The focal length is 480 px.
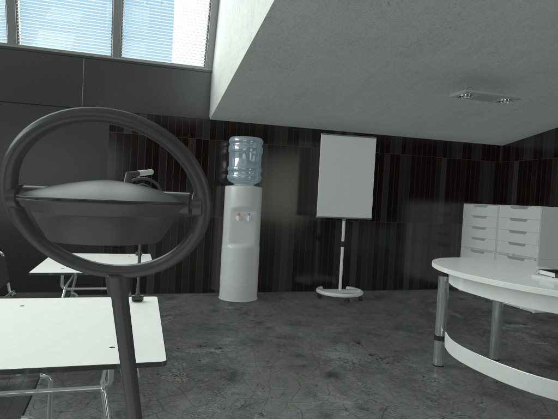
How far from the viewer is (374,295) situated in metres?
5.85

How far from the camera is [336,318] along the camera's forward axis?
4.67 meters

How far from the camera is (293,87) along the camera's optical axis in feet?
14.9

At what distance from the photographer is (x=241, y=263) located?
5.16m

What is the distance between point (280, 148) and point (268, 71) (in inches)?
64.6

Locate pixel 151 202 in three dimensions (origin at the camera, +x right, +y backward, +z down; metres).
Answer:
(-0.08, -0.32, 0.00)

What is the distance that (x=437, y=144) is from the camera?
6.35 m

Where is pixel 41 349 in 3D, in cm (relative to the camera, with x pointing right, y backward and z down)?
(-72, -146, 42)

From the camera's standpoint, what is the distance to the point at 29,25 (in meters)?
4.90

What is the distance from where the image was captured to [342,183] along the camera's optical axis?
554 cm

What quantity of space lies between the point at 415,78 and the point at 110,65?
3.17 meters

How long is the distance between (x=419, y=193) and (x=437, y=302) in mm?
3102

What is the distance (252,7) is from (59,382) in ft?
9.51

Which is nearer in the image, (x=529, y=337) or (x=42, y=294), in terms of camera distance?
(x=42, y=294)

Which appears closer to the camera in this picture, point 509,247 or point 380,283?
point 509,247

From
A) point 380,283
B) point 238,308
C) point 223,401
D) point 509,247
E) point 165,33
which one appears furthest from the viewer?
point 380,283

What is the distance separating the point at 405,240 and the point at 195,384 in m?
4.02

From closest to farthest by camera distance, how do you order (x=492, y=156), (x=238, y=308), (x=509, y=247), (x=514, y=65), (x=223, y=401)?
(x=223, y=401) < (x=514, y=65) < (x=238, y=308) < (x=509, y=247) < (x=492, y=156)

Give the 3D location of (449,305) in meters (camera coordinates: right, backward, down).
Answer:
(1.95, -5.51, 1.09)

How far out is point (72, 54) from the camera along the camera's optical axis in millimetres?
5061

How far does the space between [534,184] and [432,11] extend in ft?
12.3

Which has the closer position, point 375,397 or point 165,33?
point 375,397

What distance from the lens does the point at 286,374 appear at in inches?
124
